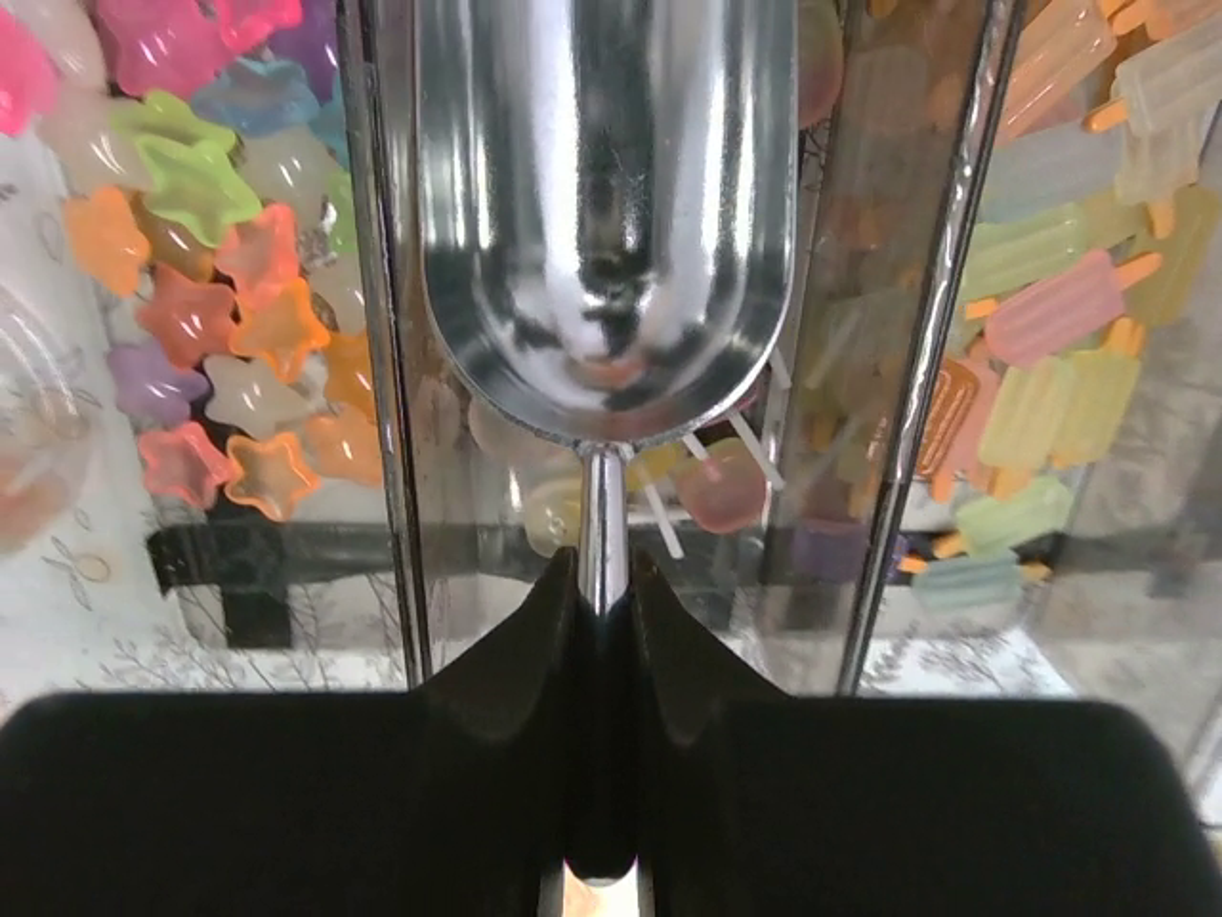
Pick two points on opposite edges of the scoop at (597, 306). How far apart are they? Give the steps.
Physical span ≈ 5.6 cm
Edges: (430, 306), (783, 306)
Span in pixels = 783 - 430 = 353 px
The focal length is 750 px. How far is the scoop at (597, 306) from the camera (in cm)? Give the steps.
Distance from the camera = focal length * physical span / span in pixels = 750 * 5.6 / 353 = 11.9 cm
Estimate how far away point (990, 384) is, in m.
0.170
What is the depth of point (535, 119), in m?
0.114
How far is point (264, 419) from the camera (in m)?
0.168
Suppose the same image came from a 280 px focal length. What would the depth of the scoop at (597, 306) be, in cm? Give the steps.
Distance from the camera = focal length * physical span / span in pixels = 280 * 5.6 / 353 = 4.4 cm
